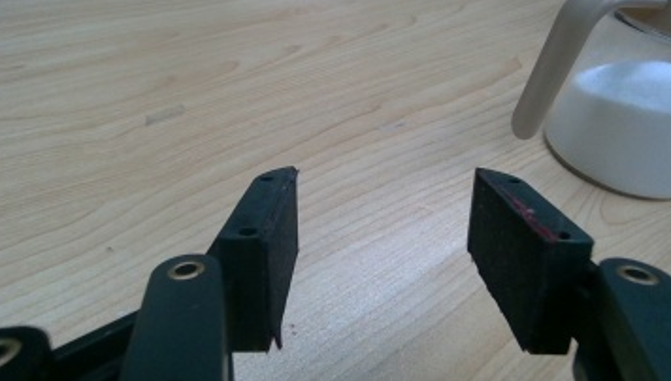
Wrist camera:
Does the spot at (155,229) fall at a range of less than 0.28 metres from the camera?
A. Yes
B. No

A. Yes

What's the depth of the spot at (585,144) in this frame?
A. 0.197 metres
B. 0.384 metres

A. 0.197 metres

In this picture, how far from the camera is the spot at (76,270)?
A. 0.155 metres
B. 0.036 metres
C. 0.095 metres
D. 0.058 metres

A. 0.155 metres

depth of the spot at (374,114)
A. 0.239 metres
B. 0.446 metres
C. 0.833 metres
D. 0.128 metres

A. 0.239 metres

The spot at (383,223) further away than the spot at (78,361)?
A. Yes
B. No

A. Yes

